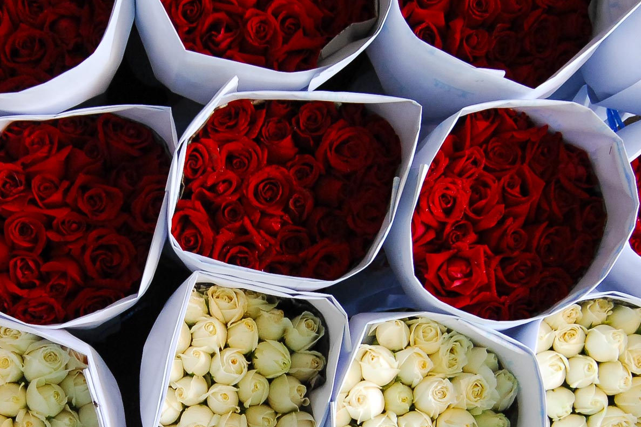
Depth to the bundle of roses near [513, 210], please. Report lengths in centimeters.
around 75.3 centimeters

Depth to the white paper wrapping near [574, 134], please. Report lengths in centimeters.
around 77.5 centimeters

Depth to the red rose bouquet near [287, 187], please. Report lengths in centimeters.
around 74.7 centimeters

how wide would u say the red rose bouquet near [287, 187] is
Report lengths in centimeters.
around 21.9 centimeters

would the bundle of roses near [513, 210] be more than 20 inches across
no

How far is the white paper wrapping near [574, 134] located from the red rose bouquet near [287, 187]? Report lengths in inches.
around 11.7 inches

